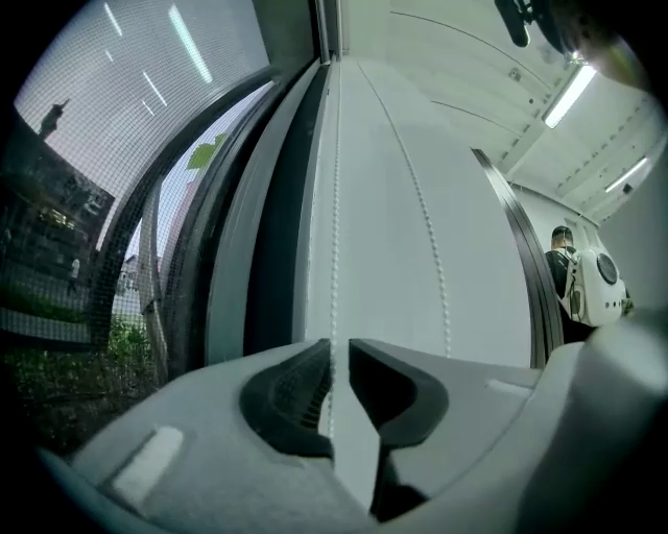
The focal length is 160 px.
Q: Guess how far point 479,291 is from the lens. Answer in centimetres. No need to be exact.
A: Roughly 13 centimetres.
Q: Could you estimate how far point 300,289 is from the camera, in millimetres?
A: Roughly 111 millimetres.
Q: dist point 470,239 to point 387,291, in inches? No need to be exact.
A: Roughly 4 inches.
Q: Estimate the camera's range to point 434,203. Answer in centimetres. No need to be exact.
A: Roughly 15 centimetres.
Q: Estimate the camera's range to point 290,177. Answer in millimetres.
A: Roughly 127 millimetres.
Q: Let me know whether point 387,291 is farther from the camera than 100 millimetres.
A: Yes.
